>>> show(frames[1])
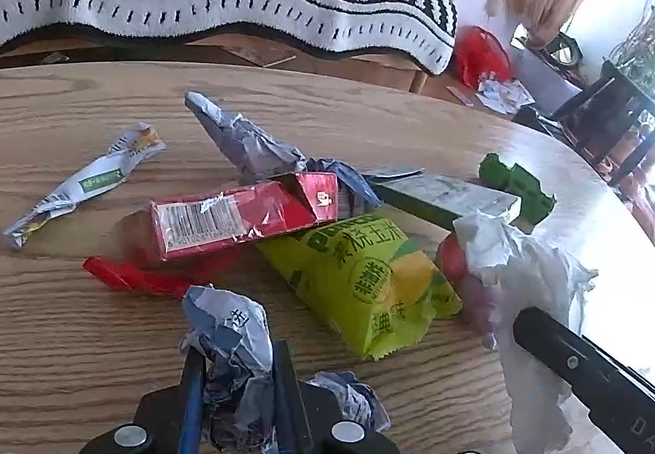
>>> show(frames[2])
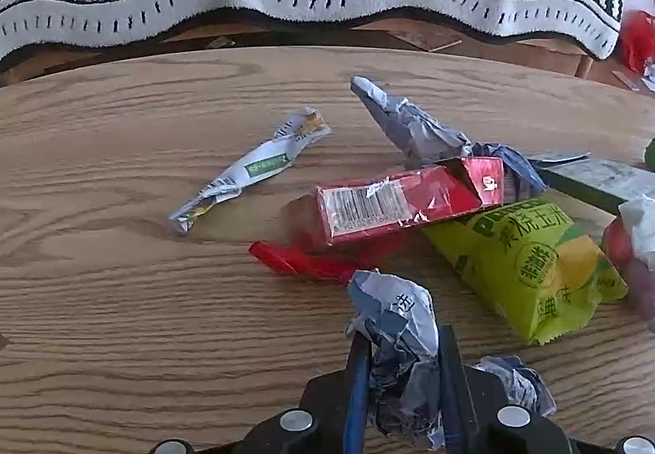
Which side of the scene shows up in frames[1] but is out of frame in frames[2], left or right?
right
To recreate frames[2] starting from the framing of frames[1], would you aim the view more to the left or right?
left
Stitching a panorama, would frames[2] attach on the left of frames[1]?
yes
